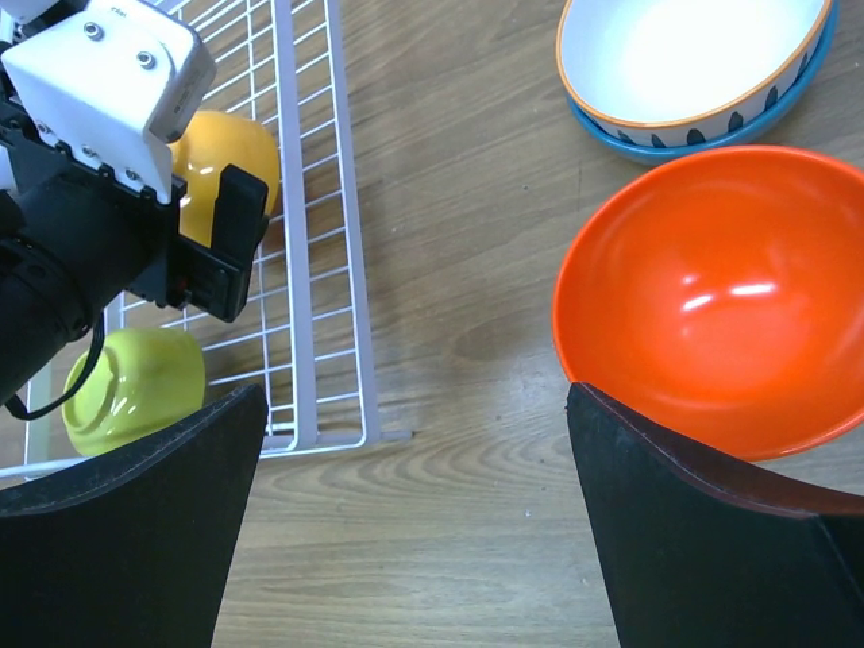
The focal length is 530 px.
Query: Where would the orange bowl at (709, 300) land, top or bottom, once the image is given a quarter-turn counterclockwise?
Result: Top
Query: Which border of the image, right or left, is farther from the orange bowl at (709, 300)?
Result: Left
